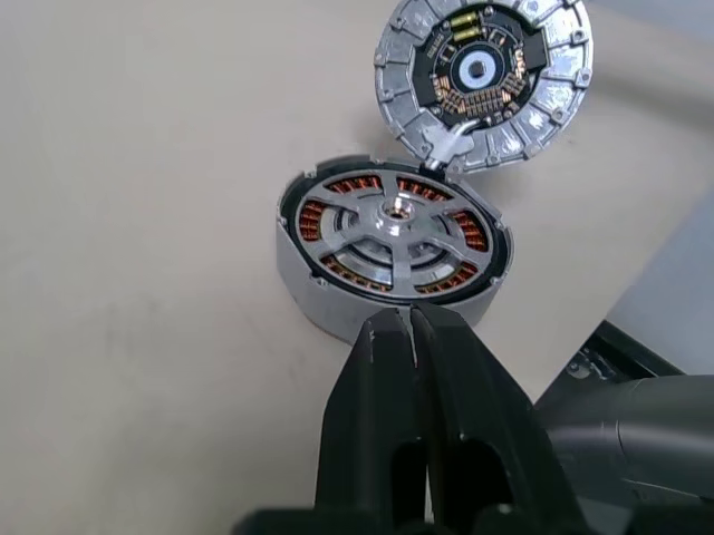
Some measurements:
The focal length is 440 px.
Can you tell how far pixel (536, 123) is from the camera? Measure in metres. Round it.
0.18 meters
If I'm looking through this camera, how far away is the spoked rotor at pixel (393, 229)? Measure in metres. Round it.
0.16 meters
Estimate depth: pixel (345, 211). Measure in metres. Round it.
0.16 meters
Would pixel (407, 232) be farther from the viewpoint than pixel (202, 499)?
Yes
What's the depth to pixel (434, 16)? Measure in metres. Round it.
0.17 meters
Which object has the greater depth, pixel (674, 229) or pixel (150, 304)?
Pixel (674, 229)
